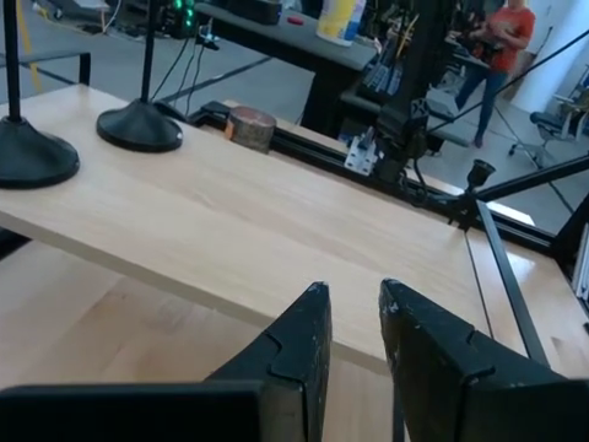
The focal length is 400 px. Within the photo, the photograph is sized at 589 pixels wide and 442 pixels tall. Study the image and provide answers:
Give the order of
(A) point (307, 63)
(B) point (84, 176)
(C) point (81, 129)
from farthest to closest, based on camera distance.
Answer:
1. (A) point (307, 63)
2. (C) point (81, 129)
3. (B) point (84, 176)

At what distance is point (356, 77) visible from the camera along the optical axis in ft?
3.40

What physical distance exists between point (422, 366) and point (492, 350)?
0.046 feet

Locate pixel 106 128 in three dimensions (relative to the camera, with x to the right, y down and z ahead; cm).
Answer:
(-14.9, -7.4, 32.3)

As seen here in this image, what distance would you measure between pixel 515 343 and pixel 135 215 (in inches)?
10.08

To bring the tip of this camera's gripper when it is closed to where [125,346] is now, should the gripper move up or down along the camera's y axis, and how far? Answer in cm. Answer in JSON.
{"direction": "down", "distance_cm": 8.9}

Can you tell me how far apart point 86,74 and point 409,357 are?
42.8 centimetres

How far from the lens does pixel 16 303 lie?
1.168 ft

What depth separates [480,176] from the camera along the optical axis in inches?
20.14

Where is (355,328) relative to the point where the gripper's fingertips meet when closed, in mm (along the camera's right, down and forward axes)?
(20, 43, 121)

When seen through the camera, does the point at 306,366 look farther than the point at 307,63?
No

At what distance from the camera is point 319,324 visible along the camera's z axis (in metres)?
0.08

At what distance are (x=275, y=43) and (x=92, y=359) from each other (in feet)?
3.00

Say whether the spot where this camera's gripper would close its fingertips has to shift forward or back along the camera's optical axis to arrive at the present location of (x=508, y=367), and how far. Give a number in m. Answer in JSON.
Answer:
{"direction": "back", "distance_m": 0.050}

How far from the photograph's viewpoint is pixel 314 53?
3.339 ft

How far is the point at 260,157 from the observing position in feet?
1.26

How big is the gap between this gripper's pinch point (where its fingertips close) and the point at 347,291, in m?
0.15

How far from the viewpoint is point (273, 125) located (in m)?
0.64

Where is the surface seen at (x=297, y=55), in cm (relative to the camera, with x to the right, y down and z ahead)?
(0.9, -42.8, 103.3)

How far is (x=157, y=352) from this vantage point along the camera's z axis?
0.35m

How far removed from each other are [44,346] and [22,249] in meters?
0.13

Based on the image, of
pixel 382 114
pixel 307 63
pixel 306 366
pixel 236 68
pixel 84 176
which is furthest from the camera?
pixel 236 68

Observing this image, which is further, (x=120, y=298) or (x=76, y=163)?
(x=120, y=298)

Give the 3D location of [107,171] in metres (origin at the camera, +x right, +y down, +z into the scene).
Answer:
(-0.133, -0.035, 0.290)

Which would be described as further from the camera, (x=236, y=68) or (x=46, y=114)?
(x=236, y=68)

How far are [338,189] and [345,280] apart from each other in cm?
13.0

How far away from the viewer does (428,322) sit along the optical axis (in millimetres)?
76
